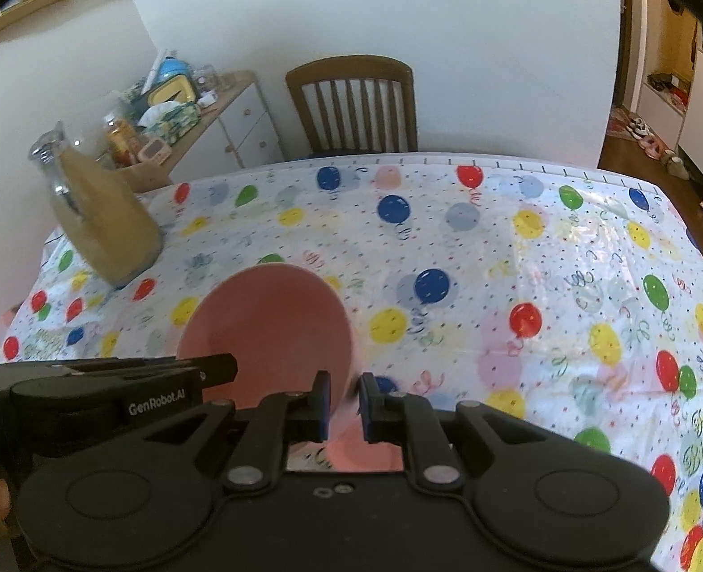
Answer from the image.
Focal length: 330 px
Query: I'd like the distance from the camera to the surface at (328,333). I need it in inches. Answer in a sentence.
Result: It's roughly 6.8in from the lens.
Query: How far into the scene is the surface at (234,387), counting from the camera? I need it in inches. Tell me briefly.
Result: 7.1in, roughly.
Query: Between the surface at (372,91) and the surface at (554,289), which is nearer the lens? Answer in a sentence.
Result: It's the surface at (554,289).
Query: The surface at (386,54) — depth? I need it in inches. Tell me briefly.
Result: 35.5in or so.
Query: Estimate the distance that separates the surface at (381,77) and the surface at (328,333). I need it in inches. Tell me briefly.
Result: approx 38.5in
